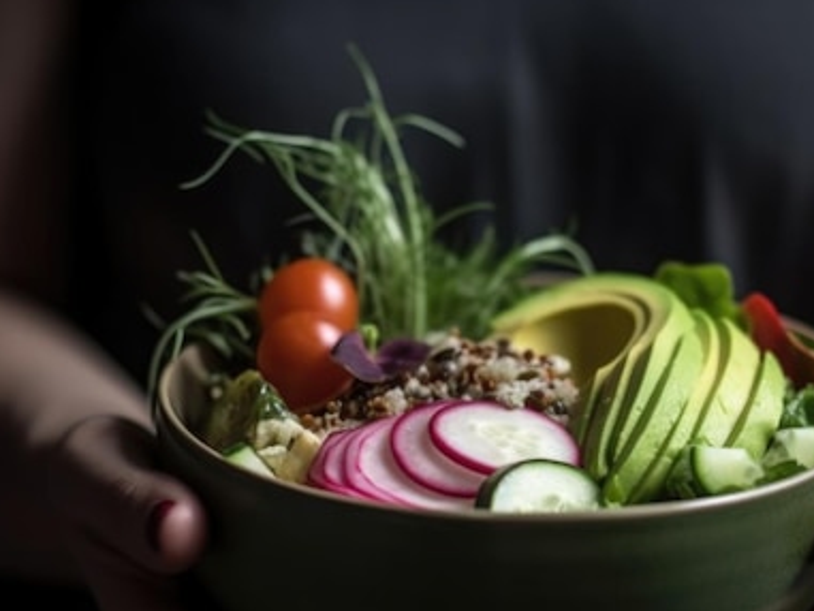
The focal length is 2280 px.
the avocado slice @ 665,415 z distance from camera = 53 centimetres
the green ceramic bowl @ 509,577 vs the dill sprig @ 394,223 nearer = the green ceramic bowl
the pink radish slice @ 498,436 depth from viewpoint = 52 centimetres
